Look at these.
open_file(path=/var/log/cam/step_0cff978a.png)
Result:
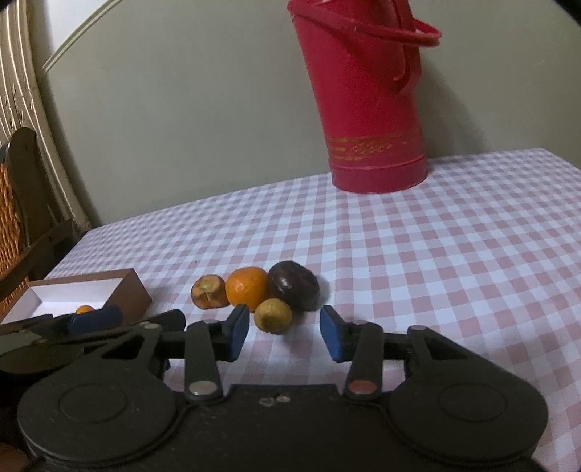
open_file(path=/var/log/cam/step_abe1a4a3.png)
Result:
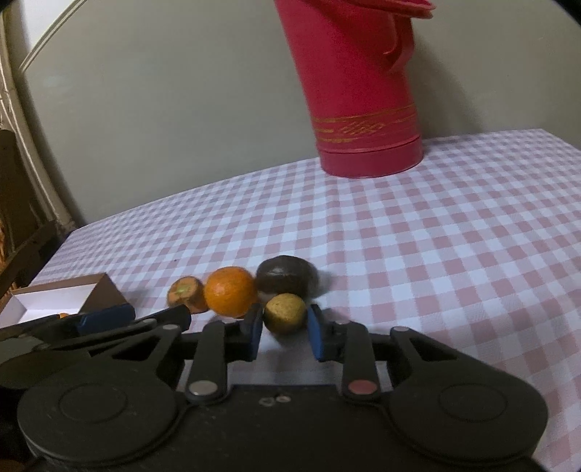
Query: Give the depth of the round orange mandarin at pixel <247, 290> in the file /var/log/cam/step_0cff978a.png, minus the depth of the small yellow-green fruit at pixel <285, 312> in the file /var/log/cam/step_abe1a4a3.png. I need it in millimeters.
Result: 69 mm
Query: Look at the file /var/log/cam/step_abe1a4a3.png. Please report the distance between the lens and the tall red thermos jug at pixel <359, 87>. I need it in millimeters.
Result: roughly 252 mm
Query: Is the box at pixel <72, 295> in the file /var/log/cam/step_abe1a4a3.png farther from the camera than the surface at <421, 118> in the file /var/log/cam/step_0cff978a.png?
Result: no
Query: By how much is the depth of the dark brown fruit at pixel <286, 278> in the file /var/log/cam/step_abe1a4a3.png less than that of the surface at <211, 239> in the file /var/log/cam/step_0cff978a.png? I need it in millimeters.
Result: 188 mm
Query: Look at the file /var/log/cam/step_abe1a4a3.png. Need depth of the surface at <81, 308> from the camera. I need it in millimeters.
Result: roughly 176 mm
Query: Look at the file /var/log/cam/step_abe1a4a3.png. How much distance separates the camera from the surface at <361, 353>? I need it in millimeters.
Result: roughly 74 mm
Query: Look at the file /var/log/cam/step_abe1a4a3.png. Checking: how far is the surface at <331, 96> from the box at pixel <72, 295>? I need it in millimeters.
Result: roughly 379 mm
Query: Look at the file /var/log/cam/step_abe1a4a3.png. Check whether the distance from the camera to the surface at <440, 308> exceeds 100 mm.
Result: yes
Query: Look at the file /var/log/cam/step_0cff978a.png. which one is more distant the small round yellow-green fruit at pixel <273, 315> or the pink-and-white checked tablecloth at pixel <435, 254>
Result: the pink-and-white checked tablecloth
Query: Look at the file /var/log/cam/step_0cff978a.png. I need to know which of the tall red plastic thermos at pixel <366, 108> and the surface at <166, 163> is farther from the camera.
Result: the surface at <166, 163>
